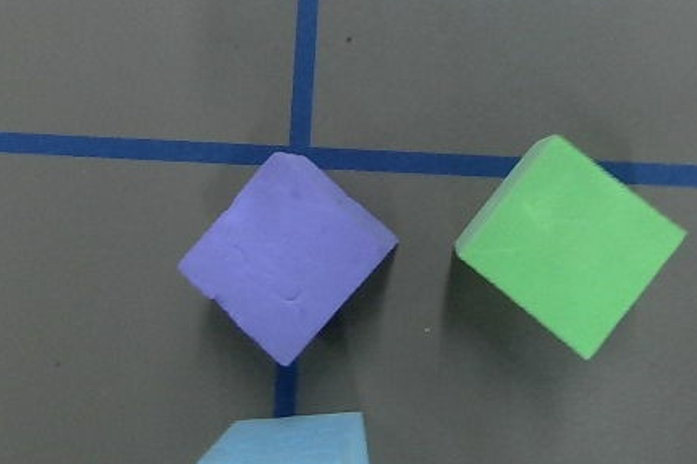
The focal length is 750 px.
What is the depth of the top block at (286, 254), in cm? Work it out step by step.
True size ≈ 5.8 cm
Edge pixels: (231, 205), (342, 304)
Apparent size = √((342 - 231)² + (304 - 205)²) = 149 px
Distance from the camera = focal length · true size / apparent size = 750 · 5.8 / 149 = 29.2 cm
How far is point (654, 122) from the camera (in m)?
0.337
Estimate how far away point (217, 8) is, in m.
0.358
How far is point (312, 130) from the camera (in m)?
0.350
